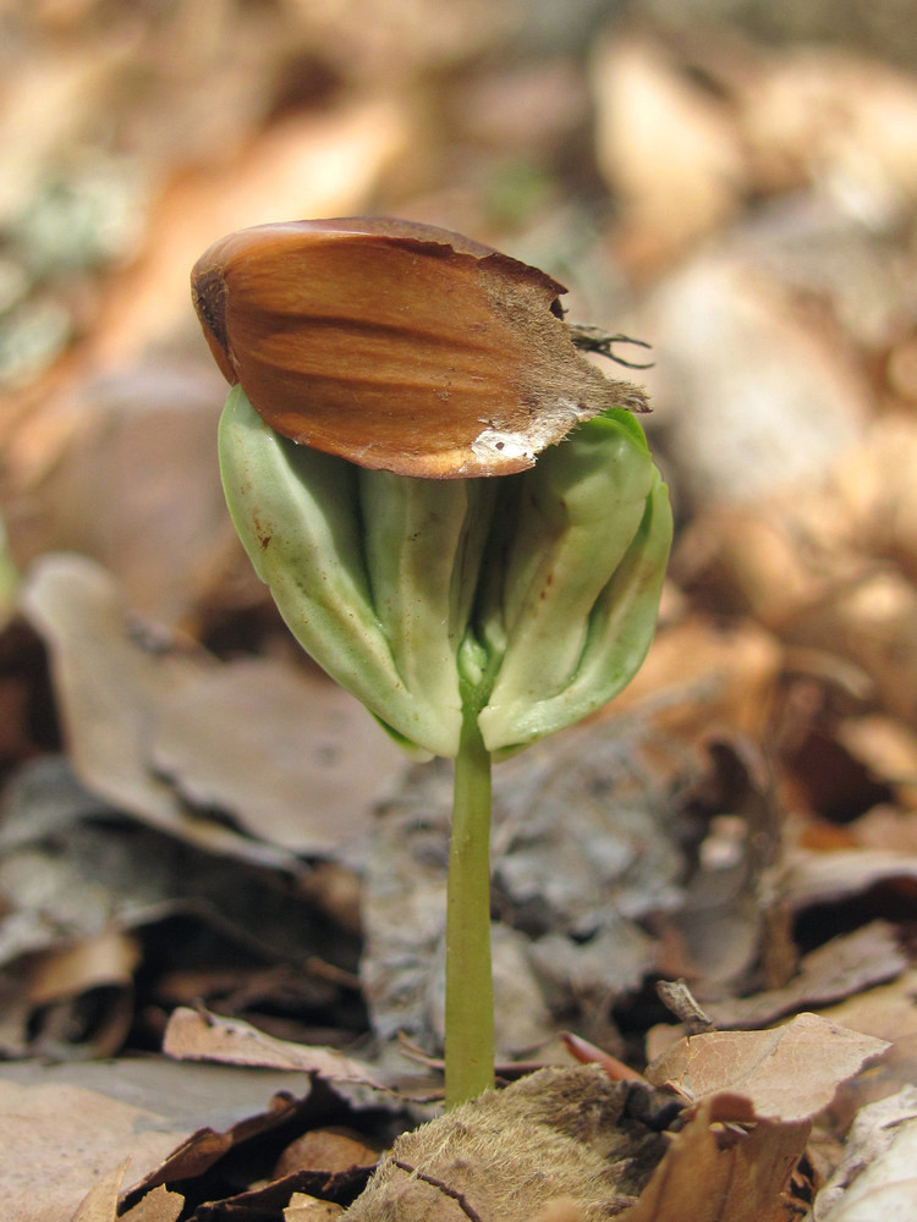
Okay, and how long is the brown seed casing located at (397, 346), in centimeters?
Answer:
1.6 centimeters
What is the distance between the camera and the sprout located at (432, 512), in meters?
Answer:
0.057 meters
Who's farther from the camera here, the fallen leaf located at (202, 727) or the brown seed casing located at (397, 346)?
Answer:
the fallen leaf
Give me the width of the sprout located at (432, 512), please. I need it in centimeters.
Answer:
1.4 centimeters
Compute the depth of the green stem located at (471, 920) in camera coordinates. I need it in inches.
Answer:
2.3 inches
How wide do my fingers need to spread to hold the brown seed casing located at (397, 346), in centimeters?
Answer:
0.8 centimeters
